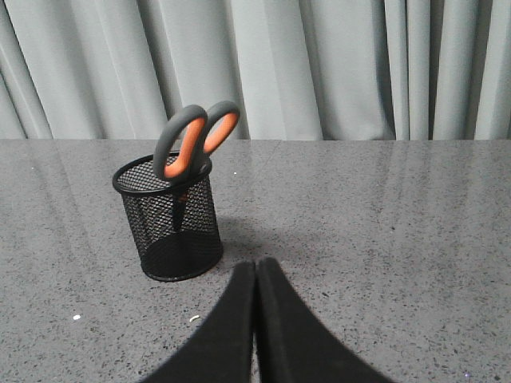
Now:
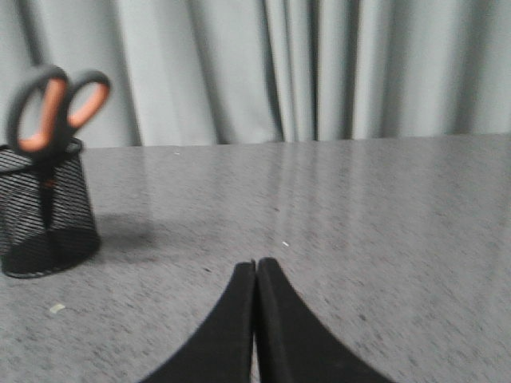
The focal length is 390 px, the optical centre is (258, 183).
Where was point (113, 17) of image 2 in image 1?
[227, 15]
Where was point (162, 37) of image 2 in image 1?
[274, 34]
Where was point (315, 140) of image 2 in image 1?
[430, 138]
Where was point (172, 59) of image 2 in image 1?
[282, 56]
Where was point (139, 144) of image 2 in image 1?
[246, 137]
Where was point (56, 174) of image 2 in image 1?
[190, 193]
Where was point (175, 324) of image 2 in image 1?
hidden
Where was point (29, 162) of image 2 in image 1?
[169, 184]
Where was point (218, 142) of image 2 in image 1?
[324, 137]
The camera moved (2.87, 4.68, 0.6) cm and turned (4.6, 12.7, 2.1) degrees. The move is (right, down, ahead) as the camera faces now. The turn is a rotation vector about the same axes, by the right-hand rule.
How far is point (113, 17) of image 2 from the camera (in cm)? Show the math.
In image 1: (227, 15)
Lens distortion: small
Corrected for the turn = (227, 15) rotated by (-4.6, -12.7, -2.1) degrees = (134, 47)
Disparity in y = 47 - 17 = 30 px
Pixels from centre = 47 - 183 = -136 px
Depth = (focal length × move down - pixels from centre × move ahead) / disparity = (390 × 4.68 - (-136) × 0.6) / 30 = (1825.2 - (-81.6)) / 30 = 1906.8 / 30 = 63.6 cm
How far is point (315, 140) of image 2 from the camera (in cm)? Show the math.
In image 1: (430, 138)
Lens distortion: small
Corrected for the turn = (430, 138) rotated by (-4.6, -12.7, -2.1) degrees = (333, 167)
Disparity in y = 167 - 140 = 27 px
Pixels from centre = 167 - 183 = -16 px
Depth = (focal length × move down - pixels from centre × move ahead) / disparity = (390 × 4.68 - (-16) × 0.6) / 27 = (1825.2 - (-9.6)) / 27 = 1834.8 / 27 = 68.0 cm
